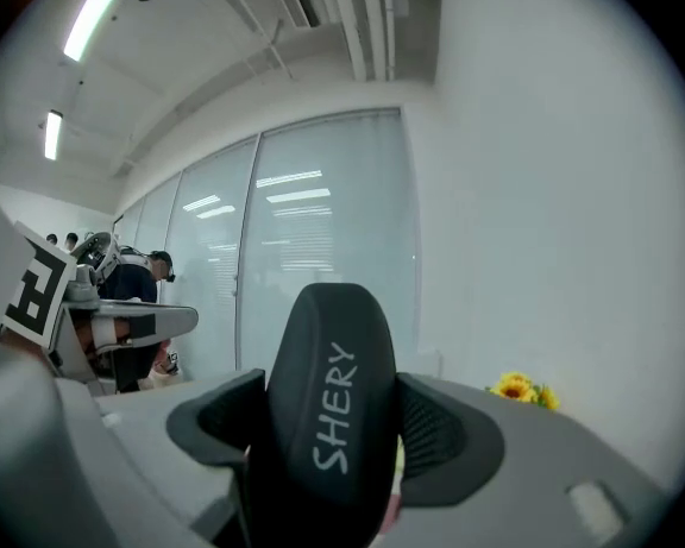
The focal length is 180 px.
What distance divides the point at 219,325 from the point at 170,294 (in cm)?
76.8

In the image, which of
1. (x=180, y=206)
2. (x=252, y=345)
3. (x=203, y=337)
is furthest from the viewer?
(x=180, y=206)

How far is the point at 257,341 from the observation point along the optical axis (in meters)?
0.976

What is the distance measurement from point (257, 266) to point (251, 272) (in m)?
0.057

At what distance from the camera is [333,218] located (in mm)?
962

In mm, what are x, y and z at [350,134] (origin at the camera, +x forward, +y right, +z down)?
(1012, 59, -896)

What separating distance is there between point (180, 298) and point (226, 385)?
175.6 centimetres

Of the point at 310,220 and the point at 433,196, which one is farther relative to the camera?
the point at 310,220

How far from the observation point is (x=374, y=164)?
0.953 m

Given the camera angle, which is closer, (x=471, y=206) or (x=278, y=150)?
(x=471, y=206)

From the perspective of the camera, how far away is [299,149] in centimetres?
108.0

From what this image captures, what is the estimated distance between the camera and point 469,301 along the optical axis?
74.8 centimetres

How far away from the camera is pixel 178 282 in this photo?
4.012 feet

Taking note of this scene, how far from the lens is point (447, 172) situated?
83.6 cm

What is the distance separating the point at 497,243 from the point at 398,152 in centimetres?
72.0

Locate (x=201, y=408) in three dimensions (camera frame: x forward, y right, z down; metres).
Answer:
(0.048, -0.055, 0.053)

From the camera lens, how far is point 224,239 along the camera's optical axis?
112.1cm
